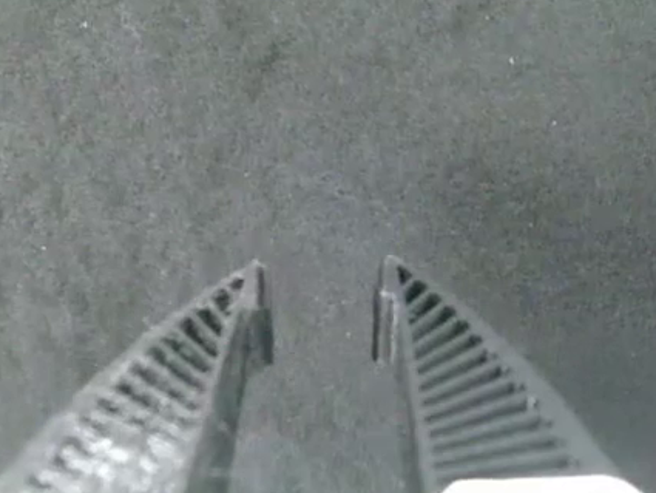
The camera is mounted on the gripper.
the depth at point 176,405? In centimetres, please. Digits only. 9.6
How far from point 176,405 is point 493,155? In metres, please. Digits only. 0.114
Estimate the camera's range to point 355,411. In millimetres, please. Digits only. 175
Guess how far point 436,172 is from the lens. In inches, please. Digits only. 7.2
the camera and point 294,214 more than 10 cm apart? yes
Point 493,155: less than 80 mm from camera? no
